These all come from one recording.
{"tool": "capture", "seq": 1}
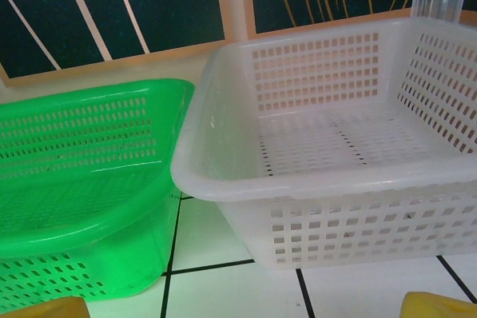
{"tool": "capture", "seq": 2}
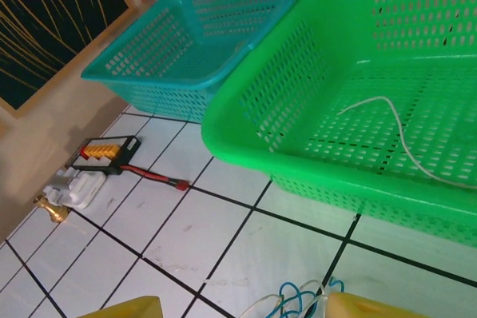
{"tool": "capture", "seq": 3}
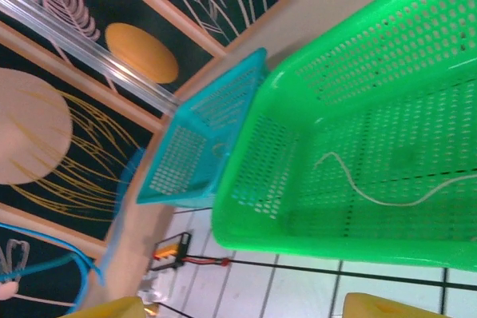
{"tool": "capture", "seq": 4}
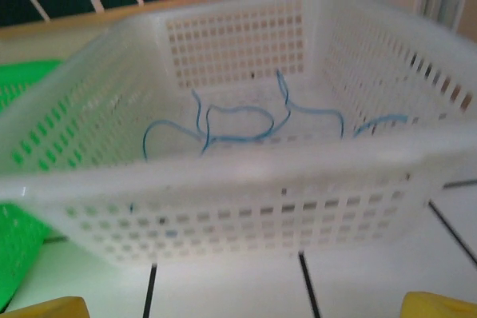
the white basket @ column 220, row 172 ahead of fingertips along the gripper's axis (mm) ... 37
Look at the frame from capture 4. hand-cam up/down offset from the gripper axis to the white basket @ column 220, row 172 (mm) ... up by 29
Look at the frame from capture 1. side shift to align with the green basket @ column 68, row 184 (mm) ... left by 207
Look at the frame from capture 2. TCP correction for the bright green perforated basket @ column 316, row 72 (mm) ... right by 87, up by 38
